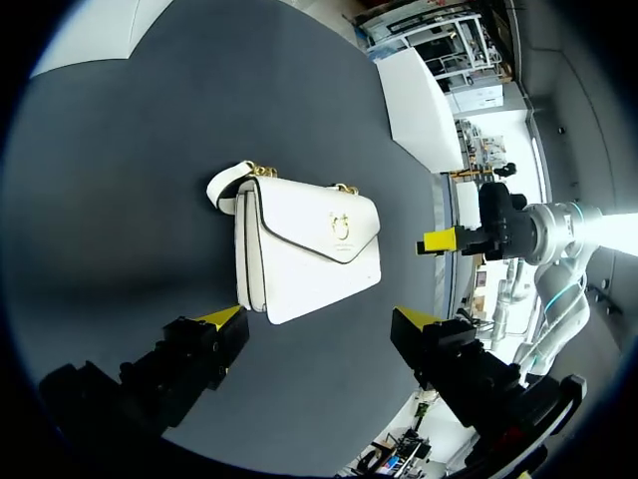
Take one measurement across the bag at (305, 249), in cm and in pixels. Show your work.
True span ≈ 14.2 cm
Endpoints: (285, 179), (322, 306)
Span in the image = √((322 - 285)² + (306 - 179)²) = 132 px
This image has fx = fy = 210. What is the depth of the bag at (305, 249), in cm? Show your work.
Depth = focal length · true span / span in the image = 210 · 14.2 / 132 = 22.6 cm
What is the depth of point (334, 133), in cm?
33.8
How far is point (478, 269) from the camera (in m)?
3.800
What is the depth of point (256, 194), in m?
0.185
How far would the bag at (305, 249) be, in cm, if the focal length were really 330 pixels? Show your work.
Depth = focal length · true span / span in the image = 330 · 14.2 / 132 = 35.5 cm
